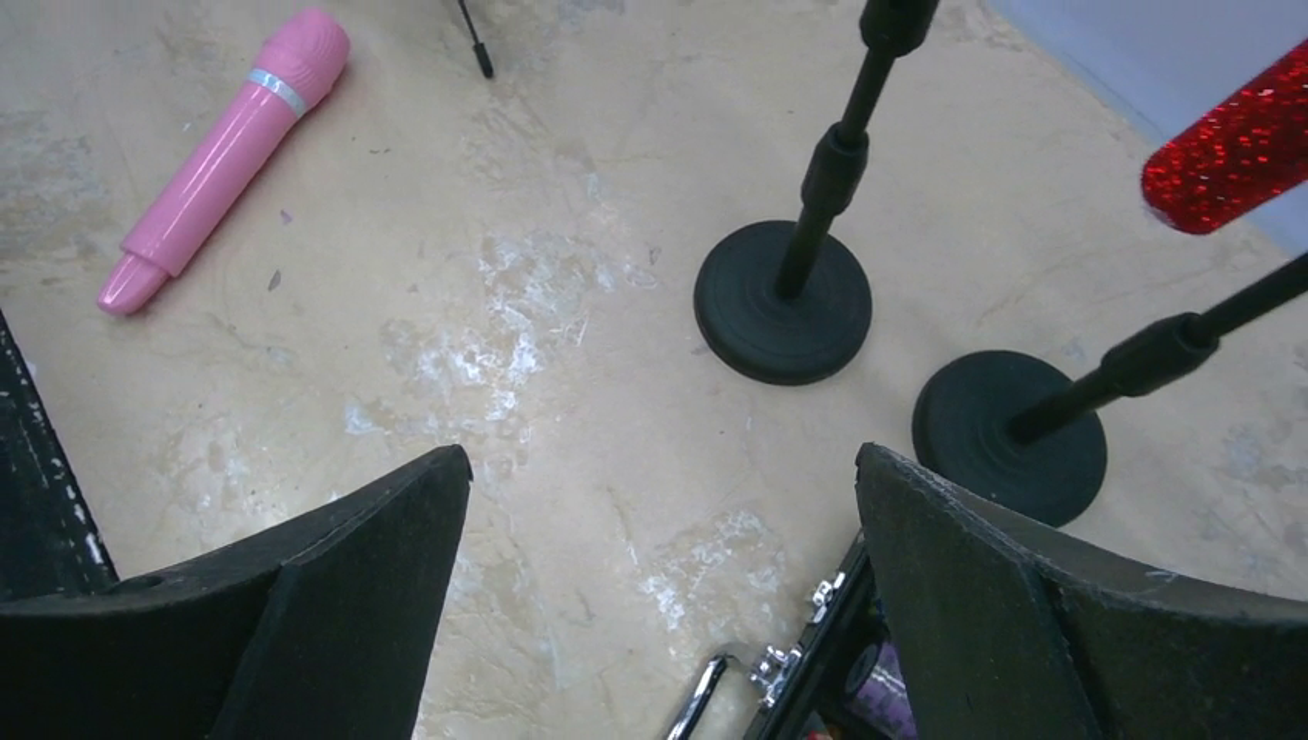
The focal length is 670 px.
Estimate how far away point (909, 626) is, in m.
0.116
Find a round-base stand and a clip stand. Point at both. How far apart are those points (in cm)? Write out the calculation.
Round-base stand: at (1041, 477), depth ≈ 37.1 cm
Clip stand: at (782, 293), depth ≈ 40.1 cm
Difference across the image ≈ 17.5 cm
Depth difference = 40.1 − 37.1 = 3.0 cm
Straight-line distance = √(difference across the image² + depth difference²) = √(17.5² + 3.0²) = 17.8 cm
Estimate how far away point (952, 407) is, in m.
0.387
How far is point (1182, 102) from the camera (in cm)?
47.9
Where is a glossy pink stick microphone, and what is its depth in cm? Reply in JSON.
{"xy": [306, 50], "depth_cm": 43.5}
